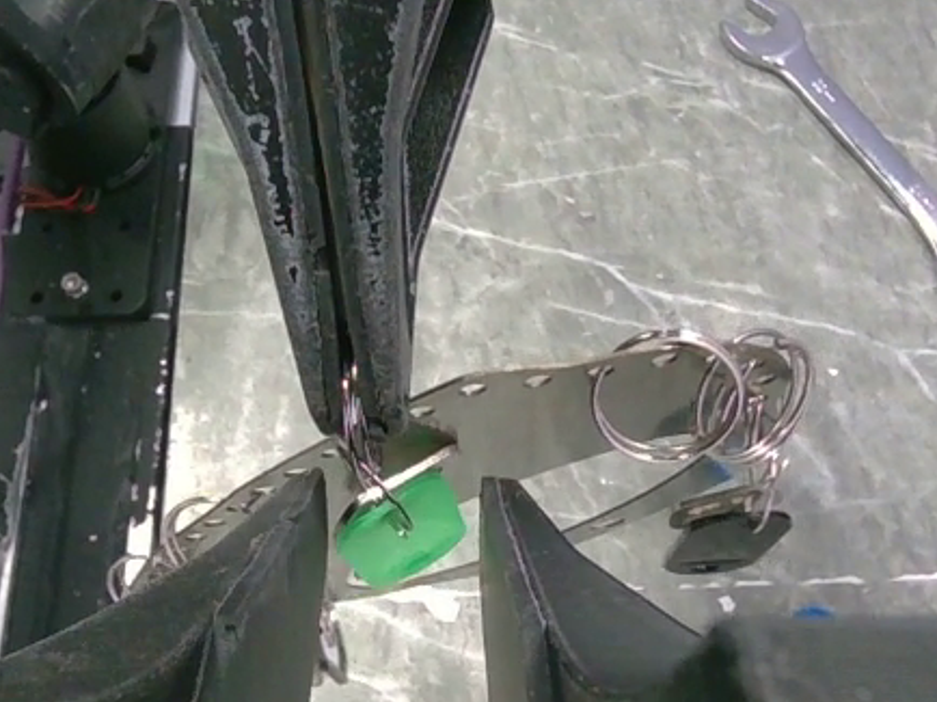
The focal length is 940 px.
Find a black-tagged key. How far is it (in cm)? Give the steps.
Location: (724, 543)
Edge pixels: (670, 551), (787, 532)
Span in the image = √((787 − 670)² + (551 − 532)²) = 119 px
Actual span ≈ 5.1 cm
Distance = focal length × actual span / span in the image = 940 × 5.1 / 119 = 40.3 cm
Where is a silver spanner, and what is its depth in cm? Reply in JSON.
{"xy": [776, 50], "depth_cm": 52.4}
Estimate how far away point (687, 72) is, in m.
0.524
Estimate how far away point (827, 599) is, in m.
0.415
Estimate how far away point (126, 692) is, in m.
0.064
